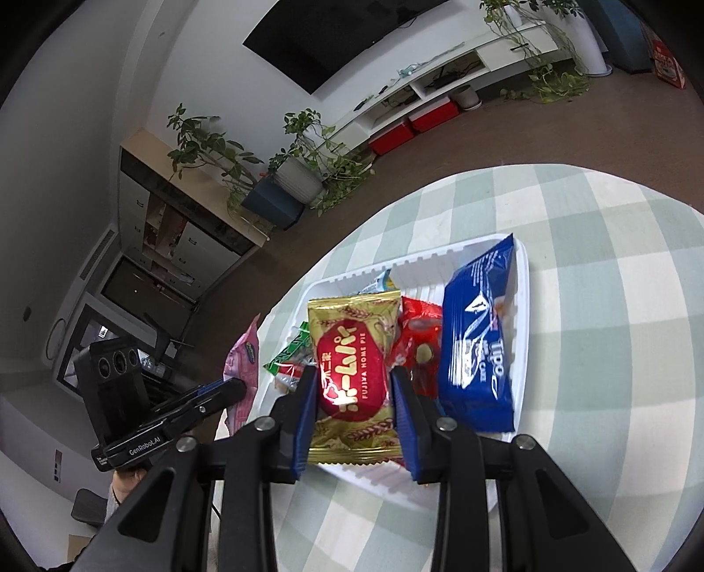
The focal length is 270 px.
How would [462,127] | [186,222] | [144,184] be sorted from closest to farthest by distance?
[462,127] < [144,184] < [186,222]

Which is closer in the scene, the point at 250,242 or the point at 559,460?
the point at 559,460

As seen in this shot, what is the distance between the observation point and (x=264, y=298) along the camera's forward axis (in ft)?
6.696

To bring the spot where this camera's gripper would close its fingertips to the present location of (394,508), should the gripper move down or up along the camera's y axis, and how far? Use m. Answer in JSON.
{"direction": "down", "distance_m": 0.114}

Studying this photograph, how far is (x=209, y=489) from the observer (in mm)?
58

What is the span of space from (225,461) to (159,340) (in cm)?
408.2

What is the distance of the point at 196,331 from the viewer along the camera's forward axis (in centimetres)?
364.3

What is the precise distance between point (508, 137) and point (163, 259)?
515.3 centimetres

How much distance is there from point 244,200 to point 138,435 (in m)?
2.589

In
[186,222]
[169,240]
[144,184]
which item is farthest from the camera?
[169,240]

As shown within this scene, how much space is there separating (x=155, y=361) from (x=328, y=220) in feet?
11.005

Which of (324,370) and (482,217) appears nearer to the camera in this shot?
(324,370)

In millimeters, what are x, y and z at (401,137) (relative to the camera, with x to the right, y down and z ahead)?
(355, -1223, 1660)

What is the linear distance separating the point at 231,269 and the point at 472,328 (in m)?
3.992

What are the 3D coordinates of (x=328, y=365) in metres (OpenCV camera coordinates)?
(-0.010, 0.025, 0.113)

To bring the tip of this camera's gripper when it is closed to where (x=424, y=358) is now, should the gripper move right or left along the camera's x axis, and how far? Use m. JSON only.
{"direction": "right", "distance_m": 0.047}

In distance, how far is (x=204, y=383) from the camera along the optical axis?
225.3 cm

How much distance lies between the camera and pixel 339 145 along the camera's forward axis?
169.2 cm

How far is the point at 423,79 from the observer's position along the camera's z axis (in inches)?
50.23

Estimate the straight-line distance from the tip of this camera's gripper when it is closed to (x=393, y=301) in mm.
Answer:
44

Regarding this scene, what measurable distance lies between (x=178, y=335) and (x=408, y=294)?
17.385 ft

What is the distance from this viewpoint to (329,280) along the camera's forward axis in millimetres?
332

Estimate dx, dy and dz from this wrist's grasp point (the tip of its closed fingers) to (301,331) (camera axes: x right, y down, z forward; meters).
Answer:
(-0.057, -0.009, 0.159)

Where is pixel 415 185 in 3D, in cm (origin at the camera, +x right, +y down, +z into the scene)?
(32.9, -63.6, 130.3)

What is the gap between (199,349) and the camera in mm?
3043

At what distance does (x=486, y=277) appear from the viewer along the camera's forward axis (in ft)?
0.498

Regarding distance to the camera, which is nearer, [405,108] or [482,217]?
[482,217]
